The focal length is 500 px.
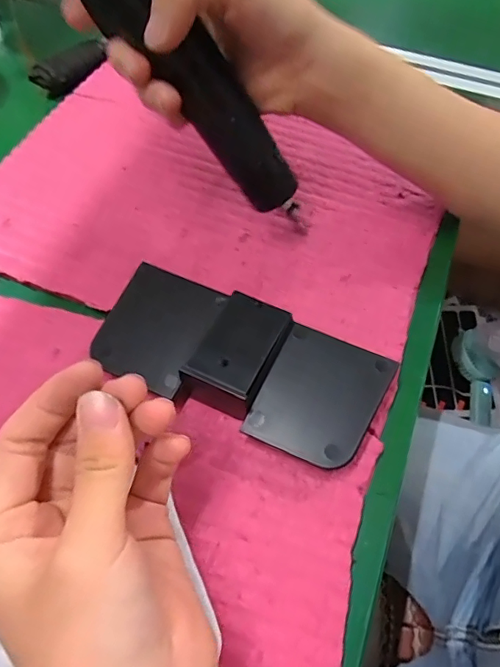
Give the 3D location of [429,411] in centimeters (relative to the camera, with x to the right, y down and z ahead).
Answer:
(19.9, 8.5, 52.6)

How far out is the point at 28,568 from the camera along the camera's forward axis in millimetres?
179

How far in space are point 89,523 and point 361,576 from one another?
14.6 centimetres

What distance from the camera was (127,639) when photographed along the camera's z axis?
0.523 feet

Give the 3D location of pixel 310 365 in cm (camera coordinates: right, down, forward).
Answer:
(3.6, 1.8, 27.7)

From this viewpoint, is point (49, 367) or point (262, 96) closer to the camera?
point (262, 96)

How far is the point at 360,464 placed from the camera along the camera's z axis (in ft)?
0.871

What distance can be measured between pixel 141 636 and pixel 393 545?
1.245 feet

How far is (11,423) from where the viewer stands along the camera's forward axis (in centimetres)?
20.0

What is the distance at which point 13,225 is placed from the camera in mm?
365

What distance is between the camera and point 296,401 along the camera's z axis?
10.57 inches

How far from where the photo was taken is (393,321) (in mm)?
306

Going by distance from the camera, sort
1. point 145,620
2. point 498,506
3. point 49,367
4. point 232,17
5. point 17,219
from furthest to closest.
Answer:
point 498,506 → point 17,219 → point 49,367 → point 232,17 → point 145,620

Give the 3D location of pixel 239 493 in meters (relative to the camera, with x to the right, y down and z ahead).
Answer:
(-0.003, 0.083, 0.265)

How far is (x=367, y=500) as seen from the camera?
0.263 metres

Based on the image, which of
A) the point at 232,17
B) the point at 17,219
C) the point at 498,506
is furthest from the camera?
the point at 498,506

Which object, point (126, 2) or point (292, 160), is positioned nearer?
point (126, 2)

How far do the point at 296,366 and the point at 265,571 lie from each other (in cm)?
10.3

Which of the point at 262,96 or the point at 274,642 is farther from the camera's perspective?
the point at 262,96

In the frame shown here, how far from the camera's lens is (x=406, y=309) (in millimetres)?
310

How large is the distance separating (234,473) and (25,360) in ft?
0.471

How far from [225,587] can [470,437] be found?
34.7 cm

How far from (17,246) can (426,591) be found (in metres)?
0.447
